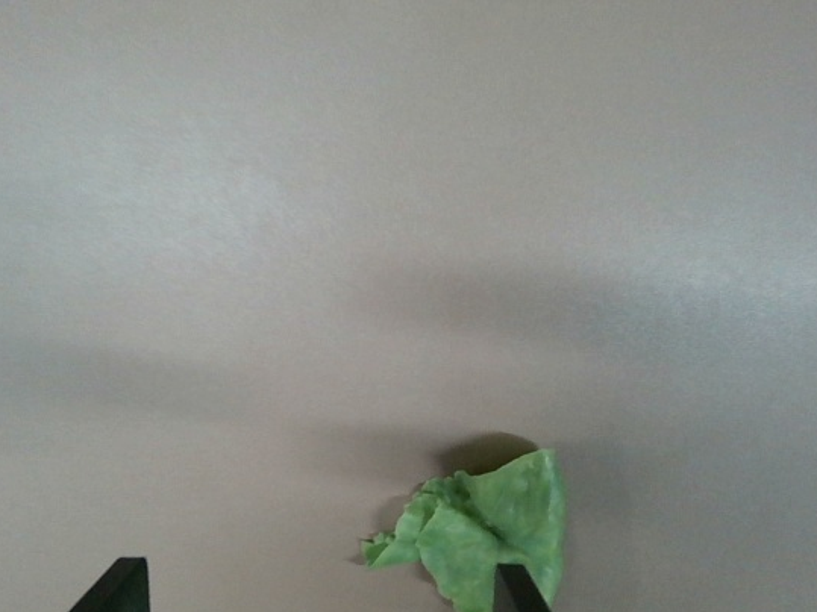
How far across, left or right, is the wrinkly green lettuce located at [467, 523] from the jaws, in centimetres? Looks like 6.7 centimetres right.
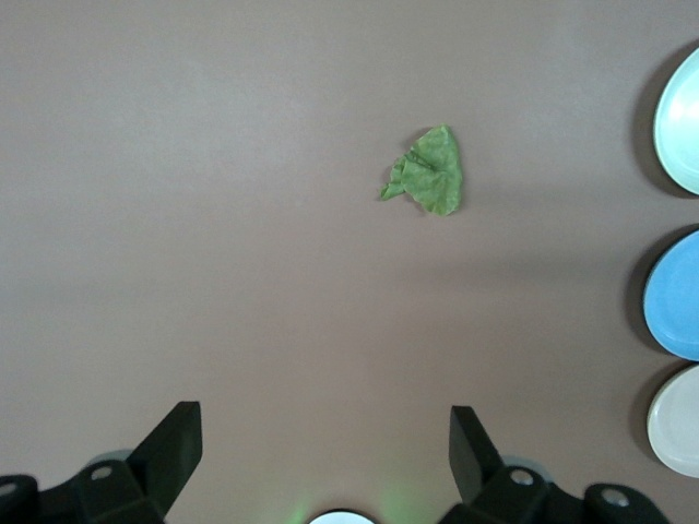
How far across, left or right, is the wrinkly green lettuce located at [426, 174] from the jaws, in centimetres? Looks like 10.4 centimetres right.
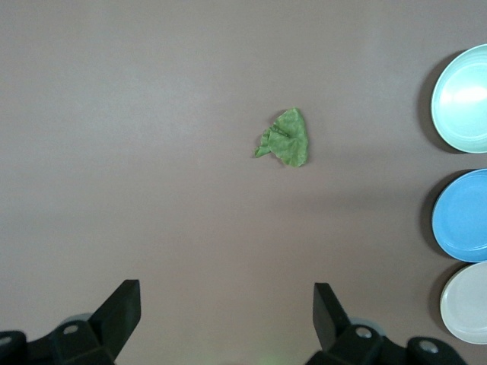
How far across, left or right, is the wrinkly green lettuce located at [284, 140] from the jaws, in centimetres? Looks like 8.5 centimetres right.
